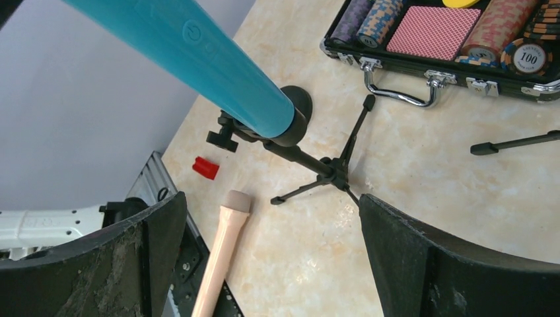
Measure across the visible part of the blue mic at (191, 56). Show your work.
Physical size: about 3.0 cm
Opposite edges: (177, 77), (215, 22)
Size in pixels = sqrt((215 - 177)^2 + (77 - 22)^2) = 67 px
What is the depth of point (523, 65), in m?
0.269
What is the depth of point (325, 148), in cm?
42.2
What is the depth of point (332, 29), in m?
0.440
